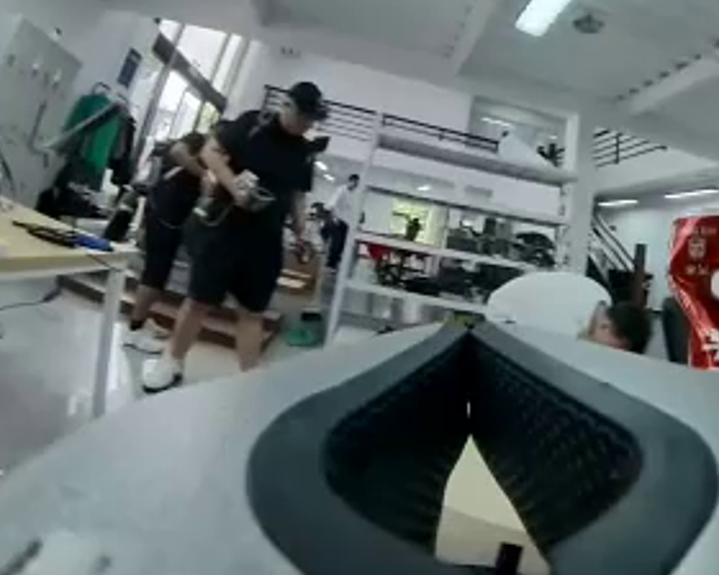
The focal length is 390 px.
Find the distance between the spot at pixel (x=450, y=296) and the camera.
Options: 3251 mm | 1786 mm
3251 mm
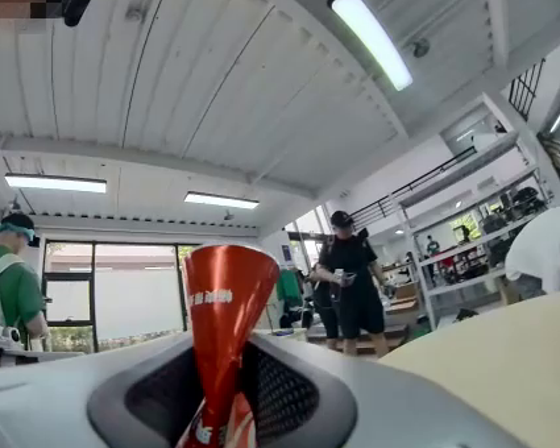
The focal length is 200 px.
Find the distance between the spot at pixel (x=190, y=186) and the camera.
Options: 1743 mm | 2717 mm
2717 mm
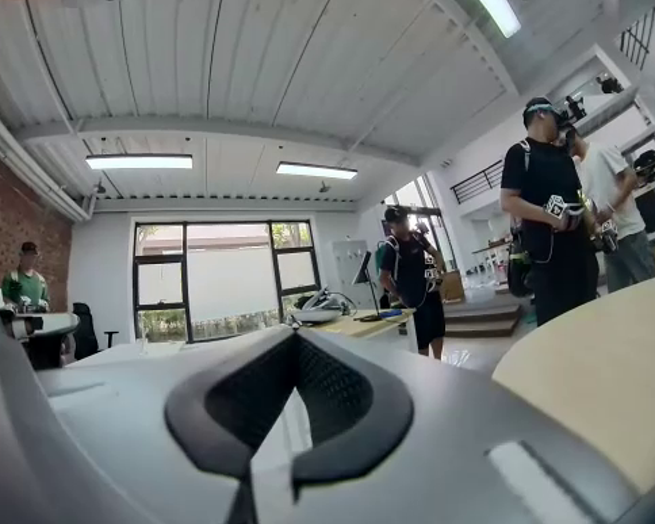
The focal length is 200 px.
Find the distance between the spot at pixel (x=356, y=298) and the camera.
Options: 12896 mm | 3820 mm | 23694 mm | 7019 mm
3820 mm
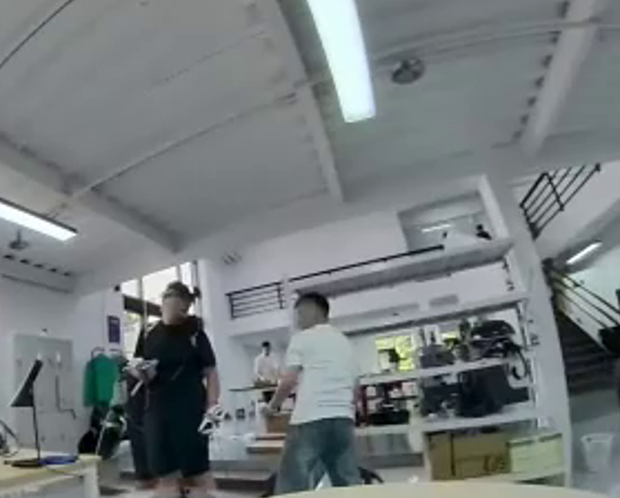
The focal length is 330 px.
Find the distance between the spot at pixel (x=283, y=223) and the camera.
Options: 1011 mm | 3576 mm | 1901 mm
3576 mm
